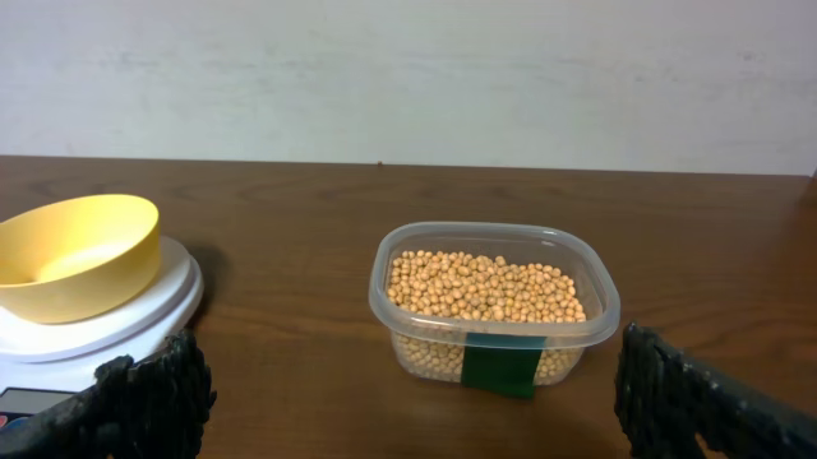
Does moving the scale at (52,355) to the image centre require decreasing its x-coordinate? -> No
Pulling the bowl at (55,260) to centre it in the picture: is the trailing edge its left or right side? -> Left
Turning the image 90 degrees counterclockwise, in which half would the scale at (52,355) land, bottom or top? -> Bottom
